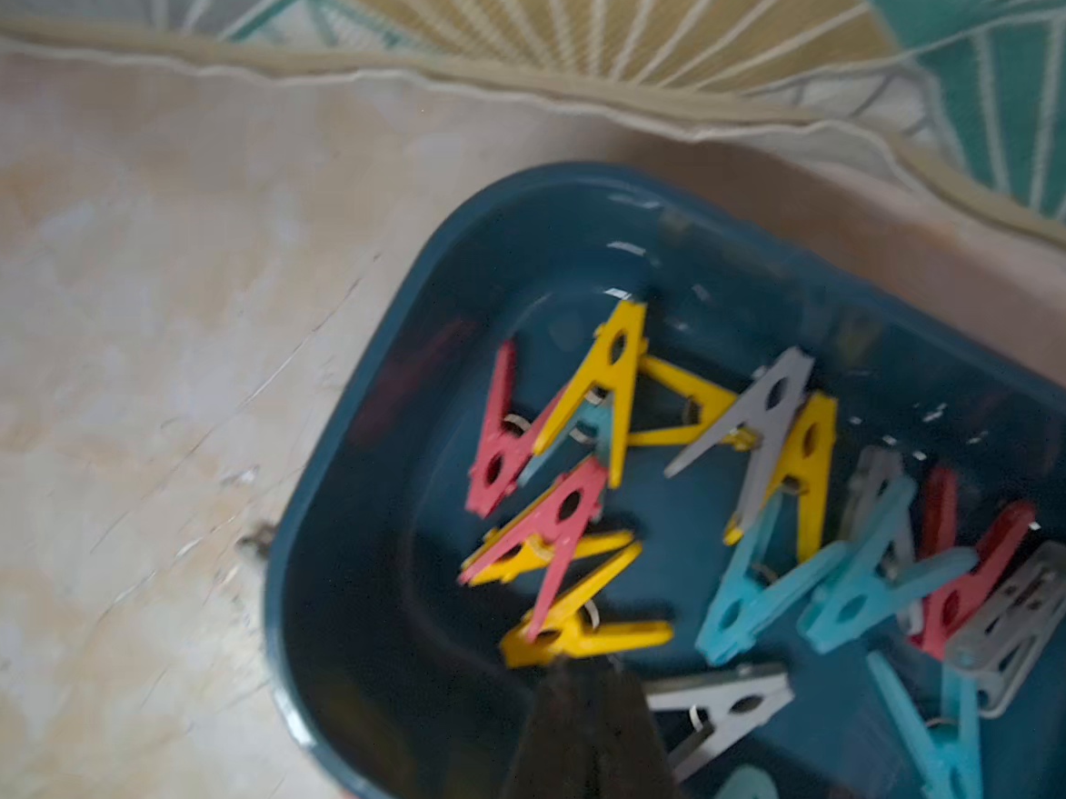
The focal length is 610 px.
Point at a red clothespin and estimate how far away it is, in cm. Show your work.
Pixel: (950, 608)
Edge pixels: (920, 646), (1029, 502)
Size in the image = √((1029 - 920)² + (646 - 502)²) = 181 px
Actual size ≈ 5.8 cm
Depth = focal length × actual size / size in the image = 610 × 5.8 / 181 = 19.5 cm
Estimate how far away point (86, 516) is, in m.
0.230
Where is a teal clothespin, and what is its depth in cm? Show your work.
Pixel: (943, 744)
Edge pixels: (908, 753), (979, 722)
Size in the image = √((979 - 908)² + (753 - 722)²) = 77 px
Actual size ≈ 2.4 cm
Depth = focal length × actual size / size in the image = 610 × 2.4 / 77 = 19.0 cm
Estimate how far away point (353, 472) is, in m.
0.173
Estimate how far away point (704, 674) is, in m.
0.209
